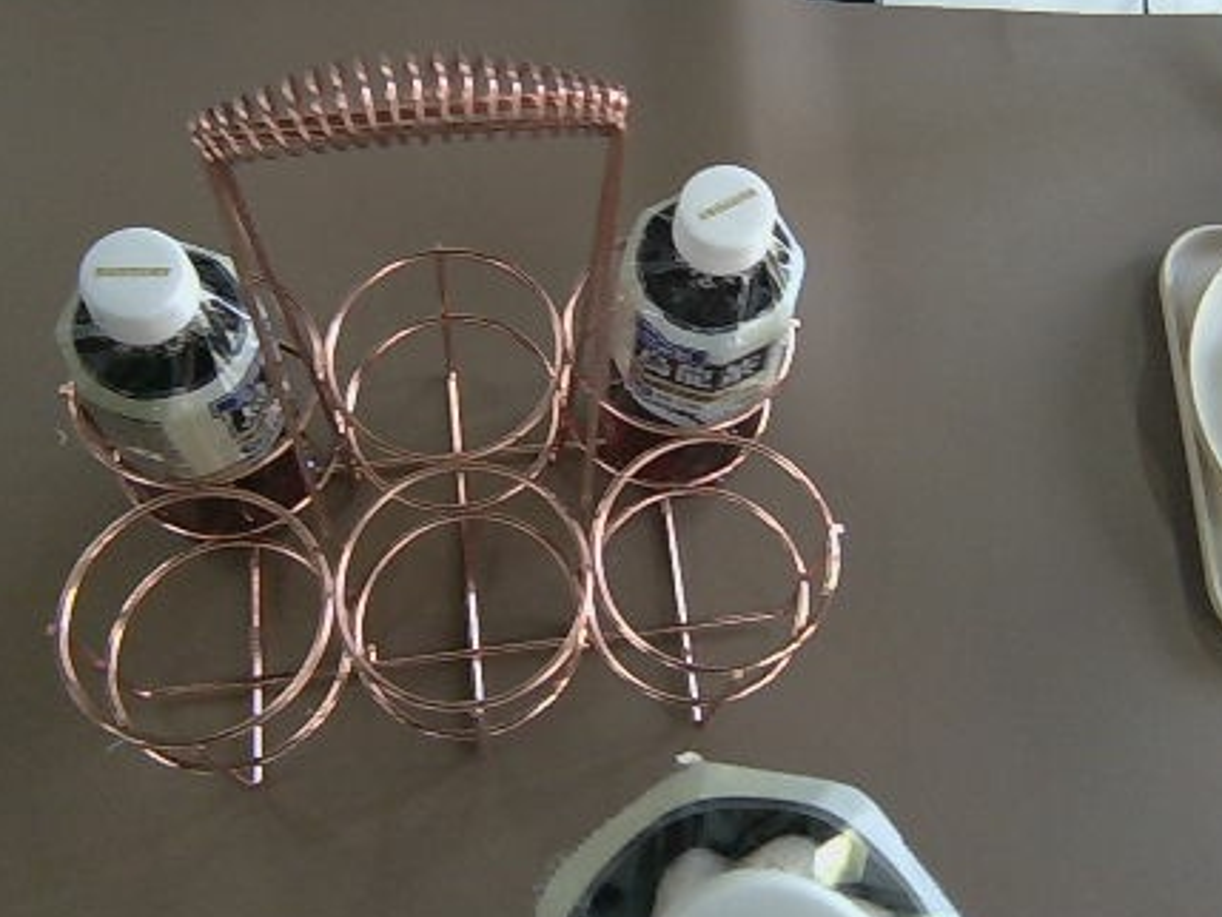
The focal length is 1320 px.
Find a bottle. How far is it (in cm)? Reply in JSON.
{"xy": [160, 337], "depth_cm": 37.7}
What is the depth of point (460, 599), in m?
0.558
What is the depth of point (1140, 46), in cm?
72.1
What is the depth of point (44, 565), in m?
0.548
